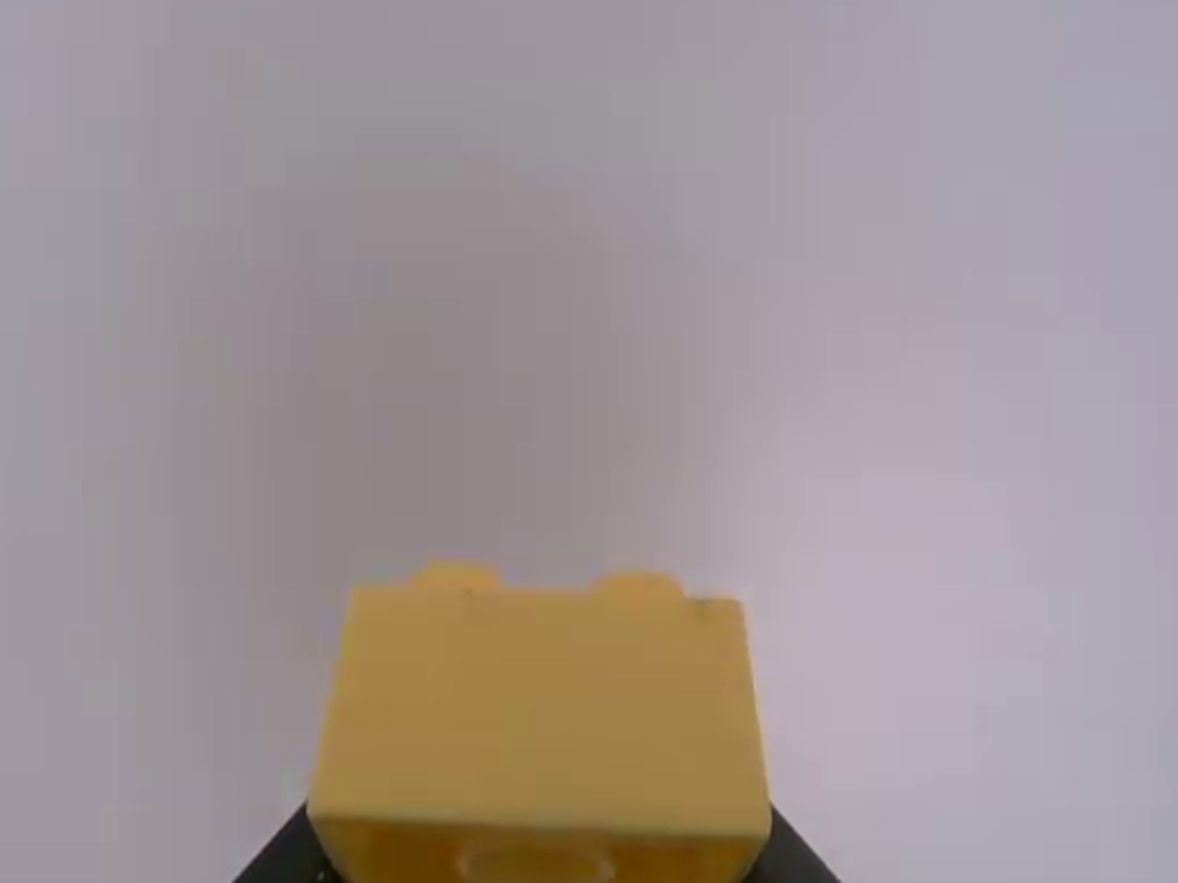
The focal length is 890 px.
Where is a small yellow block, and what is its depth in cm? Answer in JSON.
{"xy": [536, 802], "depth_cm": 6.3}
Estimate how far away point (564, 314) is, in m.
0.20
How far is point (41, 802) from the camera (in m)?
0.23
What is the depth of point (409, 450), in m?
0.21
